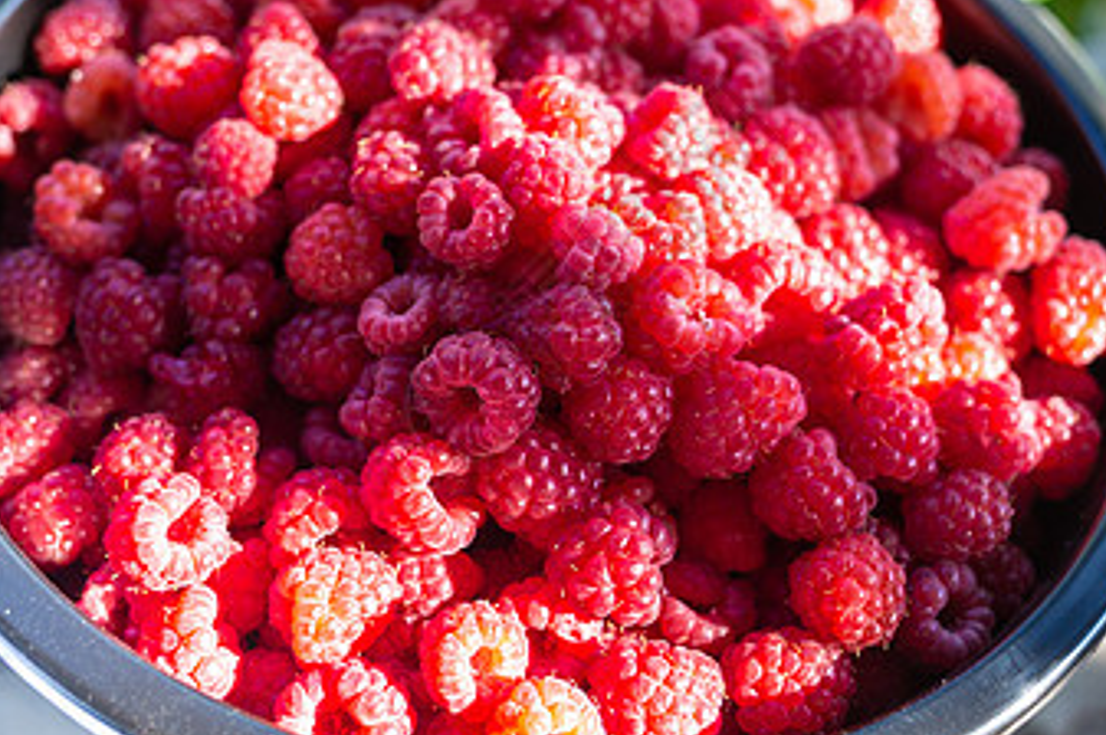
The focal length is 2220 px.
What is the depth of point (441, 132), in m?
0.353
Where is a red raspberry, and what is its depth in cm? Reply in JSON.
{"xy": [733, 415], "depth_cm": 33.5}
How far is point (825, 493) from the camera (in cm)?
33.6
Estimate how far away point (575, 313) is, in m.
0.326
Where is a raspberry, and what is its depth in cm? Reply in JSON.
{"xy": [477, 392], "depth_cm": 32.9}
